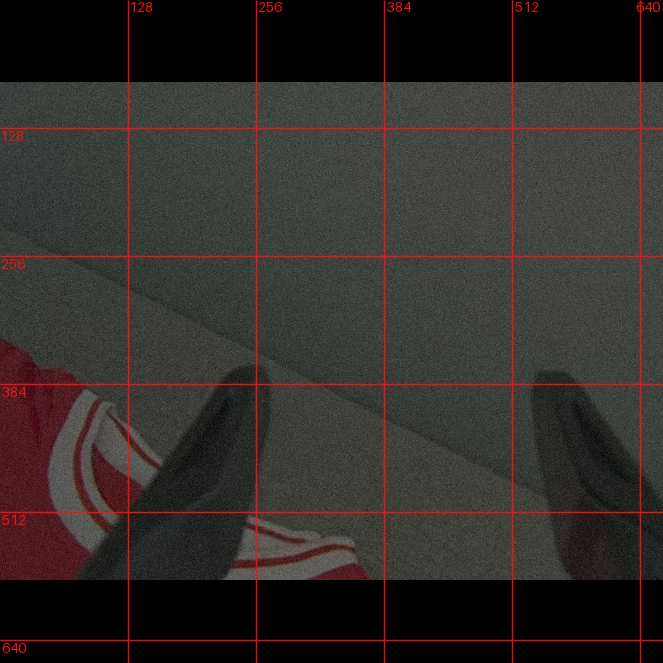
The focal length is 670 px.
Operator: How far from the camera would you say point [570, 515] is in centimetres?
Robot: 8.3
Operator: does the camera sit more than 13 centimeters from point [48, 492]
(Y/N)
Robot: Y
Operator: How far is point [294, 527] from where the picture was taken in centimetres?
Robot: 33.3
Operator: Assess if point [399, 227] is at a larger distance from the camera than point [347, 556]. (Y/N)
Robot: Y
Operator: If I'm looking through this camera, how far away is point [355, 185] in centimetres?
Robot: 55.5
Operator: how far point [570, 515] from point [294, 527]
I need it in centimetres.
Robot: 26.5
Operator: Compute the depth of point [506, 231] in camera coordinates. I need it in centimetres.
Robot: 50.1
